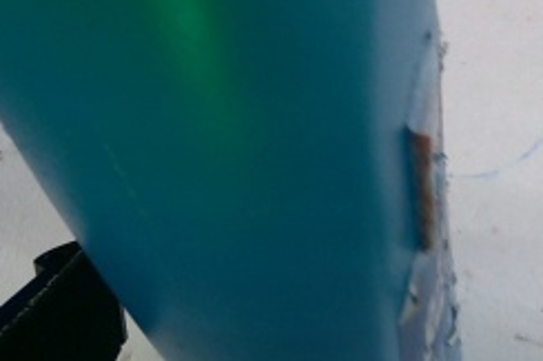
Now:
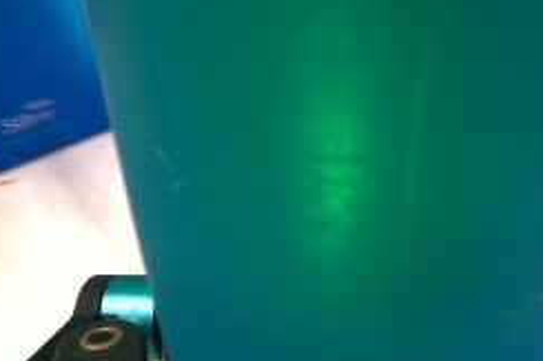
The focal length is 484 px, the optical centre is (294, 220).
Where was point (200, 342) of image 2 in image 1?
on the gripper
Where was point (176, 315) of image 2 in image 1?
on the gripper
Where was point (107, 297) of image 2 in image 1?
on the gripper
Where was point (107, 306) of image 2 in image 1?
on the gripper
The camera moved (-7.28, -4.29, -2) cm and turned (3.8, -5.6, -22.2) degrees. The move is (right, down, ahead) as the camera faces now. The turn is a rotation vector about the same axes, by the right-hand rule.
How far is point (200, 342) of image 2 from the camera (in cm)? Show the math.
Match in image 1: it moves with the camera, so can't triangulate
Depth ≈ 6.4 cm
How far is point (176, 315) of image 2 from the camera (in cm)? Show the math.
Match in image 1: it moves with the camera, so can't triangulate
Depth ≈ 6.4 cm
